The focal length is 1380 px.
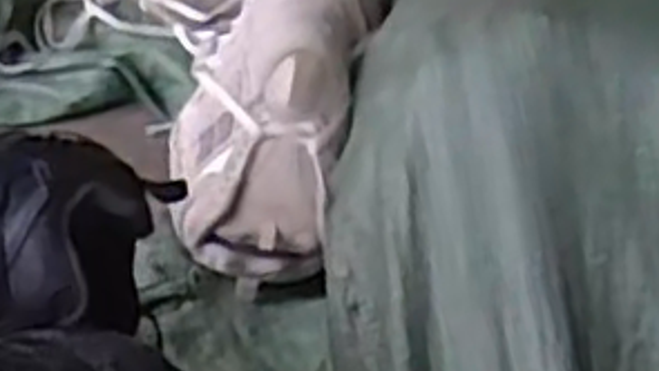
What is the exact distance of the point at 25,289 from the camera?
0.691 meters

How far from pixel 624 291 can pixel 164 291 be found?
385mm

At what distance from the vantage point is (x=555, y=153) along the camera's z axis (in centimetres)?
90.9

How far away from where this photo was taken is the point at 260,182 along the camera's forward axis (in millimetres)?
1094

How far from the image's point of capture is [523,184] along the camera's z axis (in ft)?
2.980

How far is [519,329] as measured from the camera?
0.889m

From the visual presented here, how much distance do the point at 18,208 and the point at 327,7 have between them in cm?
50.4

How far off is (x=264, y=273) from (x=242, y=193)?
6.9cm

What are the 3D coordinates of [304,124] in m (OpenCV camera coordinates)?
(-0.020, -0.049, 1.116)

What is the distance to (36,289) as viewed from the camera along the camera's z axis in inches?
27.26

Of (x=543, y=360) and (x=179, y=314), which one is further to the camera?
(x=179, y=314)

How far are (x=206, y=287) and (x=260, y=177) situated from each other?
104mm

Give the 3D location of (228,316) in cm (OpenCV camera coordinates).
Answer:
(-8.1, 10.6, 110.9)

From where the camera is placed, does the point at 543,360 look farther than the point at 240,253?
No

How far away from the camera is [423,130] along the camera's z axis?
0.939 m

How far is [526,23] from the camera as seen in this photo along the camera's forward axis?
0.932 metres

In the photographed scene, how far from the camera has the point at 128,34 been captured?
4.456 feet

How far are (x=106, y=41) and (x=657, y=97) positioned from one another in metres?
0.619

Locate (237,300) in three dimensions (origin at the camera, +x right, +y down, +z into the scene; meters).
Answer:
(-0.075, 0.094, 1.123)

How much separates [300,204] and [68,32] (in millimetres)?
397
